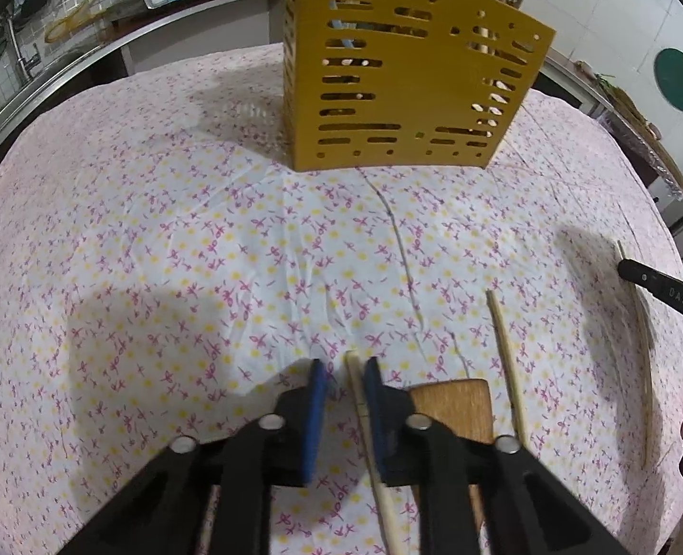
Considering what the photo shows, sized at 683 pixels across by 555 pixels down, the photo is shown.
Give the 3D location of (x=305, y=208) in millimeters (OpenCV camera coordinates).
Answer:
(-20, -39, 162)

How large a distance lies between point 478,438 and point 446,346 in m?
0.049

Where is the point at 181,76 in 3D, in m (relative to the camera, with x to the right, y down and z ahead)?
(-0.173, -0.221, 0.228)

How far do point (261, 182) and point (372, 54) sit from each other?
97 millimetres

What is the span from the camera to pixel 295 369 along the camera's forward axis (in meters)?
0.124

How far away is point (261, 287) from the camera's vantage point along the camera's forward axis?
13.9 centimetres

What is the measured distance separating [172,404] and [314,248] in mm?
105

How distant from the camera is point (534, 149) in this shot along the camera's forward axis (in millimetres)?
231

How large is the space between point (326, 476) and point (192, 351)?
0.271 ft

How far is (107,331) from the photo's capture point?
11.7 centimetres

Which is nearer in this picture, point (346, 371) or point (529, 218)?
point (346, 371)

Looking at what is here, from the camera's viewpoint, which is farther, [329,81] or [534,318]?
[534,318]

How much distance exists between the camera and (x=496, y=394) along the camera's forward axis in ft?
0.417

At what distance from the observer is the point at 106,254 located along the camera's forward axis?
0.134 meters

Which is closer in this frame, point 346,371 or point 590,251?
point 346,371

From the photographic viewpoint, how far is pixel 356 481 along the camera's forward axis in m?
0.105

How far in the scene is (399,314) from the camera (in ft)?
0.460

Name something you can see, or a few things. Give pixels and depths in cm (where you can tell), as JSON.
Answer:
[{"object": "yellow slotted utensil holder", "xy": [409, 72], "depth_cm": 12.4}, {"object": "pale chopstick", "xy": [366, 434]}, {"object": "wooden spatula", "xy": [452, 400], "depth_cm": 12.0}]
